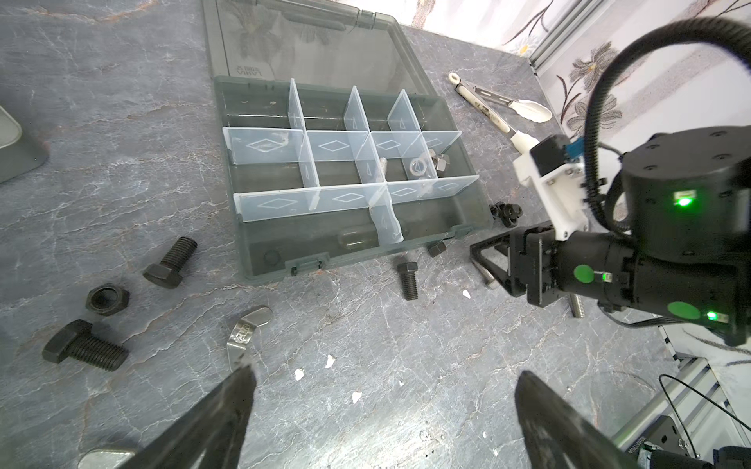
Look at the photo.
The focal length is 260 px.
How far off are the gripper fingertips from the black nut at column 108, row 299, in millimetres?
approx. 245 mm
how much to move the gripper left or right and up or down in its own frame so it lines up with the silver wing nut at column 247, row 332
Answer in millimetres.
left 116 mm and down 87 mm
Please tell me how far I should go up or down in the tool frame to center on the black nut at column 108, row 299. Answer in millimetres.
down 50 mm
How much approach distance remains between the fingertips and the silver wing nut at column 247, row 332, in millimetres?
approx. 106 mm
